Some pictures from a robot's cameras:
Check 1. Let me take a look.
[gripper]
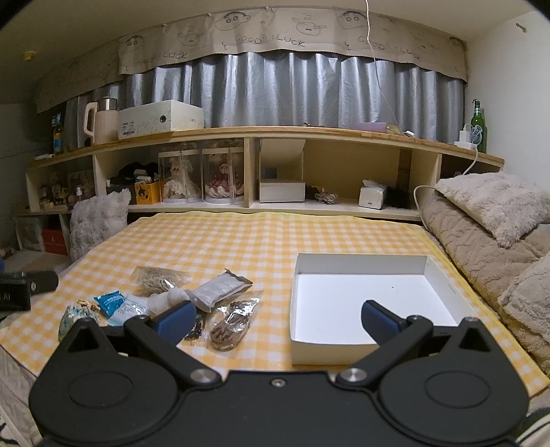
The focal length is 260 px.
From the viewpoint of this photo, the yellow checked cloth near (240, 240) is 70.7 cm away.
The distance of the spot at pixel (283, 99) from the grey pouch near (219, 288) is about 93.2 cm.
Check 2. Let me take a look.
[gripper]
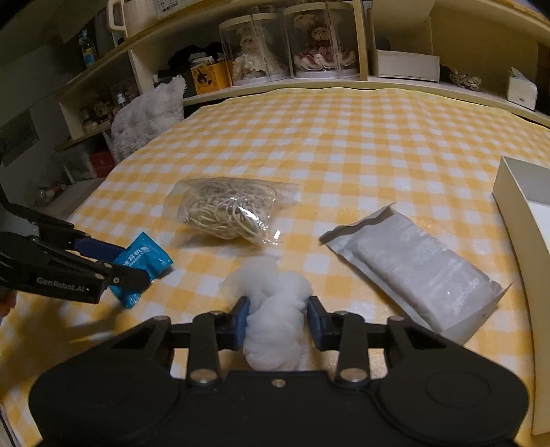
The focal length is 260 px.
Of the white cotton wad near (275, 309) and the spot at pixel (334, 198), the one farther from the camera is the spot at pixel (334, 198).
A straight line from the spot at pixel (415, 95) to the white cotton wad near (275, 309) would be 54.1 cm long.
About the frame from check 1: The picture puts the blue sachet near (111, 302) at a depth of 39.7 cm.
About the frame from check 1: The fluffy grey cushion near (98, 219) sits 80.6 cm from the camera.
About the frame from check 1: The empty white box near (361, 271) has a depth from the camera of 55.4 cm.
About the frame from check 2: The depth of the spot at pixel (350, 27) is 44.8 cm.
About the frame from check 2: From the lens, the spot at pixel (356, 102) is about 43.3 cm away.
